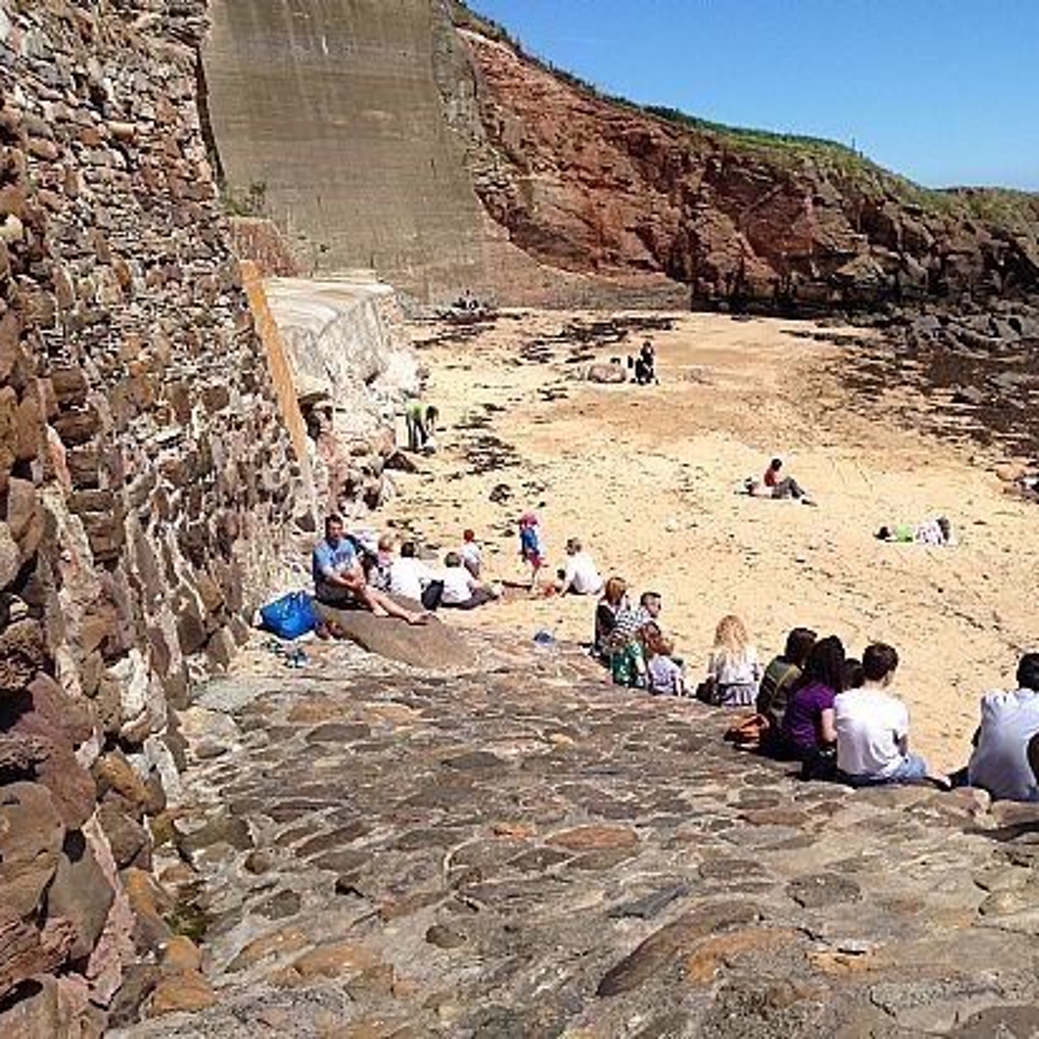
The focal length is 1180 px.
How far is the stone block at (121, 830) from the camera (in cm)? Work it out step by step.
Endpoints: (113, 799), (139, 866)
Real size ~ 29.0 cm
Size in pixels = sqrt((139 - 113)**2 + (866 - 799)**2) = 72 px
Distance = focal length * real size / size in pixels = 1180 * 29.0 / 72 = 475.3 cm
